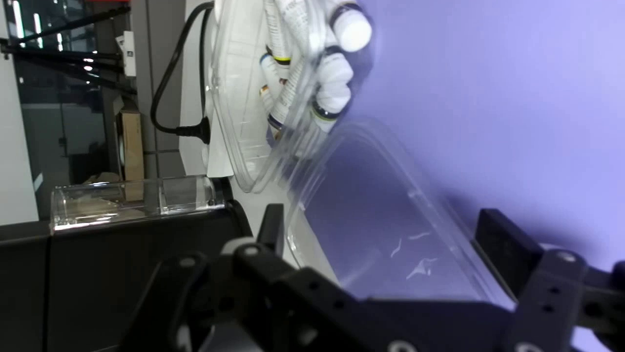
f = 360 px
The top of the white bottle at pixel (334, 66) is 3.7 centimetres above the table.
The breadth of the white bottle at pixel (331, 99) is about 2.2 centimetres.
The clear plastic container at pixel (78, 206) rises 23.2 centimetres from the table.
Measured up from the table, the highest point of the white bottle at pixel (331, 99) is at 3.0 centimetres.
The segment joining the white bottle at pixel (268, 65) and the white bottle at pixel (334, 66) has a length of 12.4 centimetres.
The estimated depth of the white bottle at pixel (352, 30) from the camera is 23.1 centimetres.
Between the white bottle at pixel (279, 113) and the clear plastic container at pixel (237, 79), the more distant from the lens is the clear plastic container.
